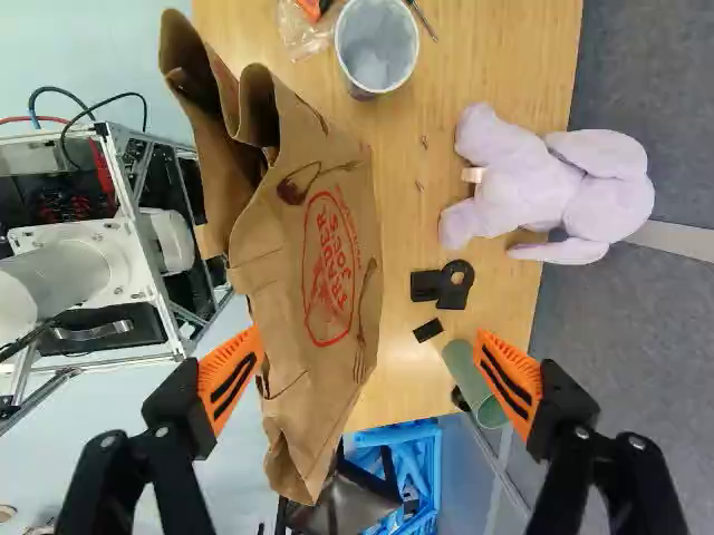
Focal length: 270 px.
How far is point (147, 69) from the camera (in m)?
0.865
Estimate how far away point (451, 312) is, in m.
0.566
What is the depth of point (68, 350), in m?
0.655
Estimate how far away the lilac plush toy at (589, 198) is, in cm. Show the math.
Actual span ≈ 22.5 cm
Opposite edges: (483, 179), (650, 210)
Apparent span = √((650 − 483)² + (210 − 179)²) = 170 px
Distance = focal length × actual span / apparent span = 270 × 22.5 / 170 = 35.7 cm
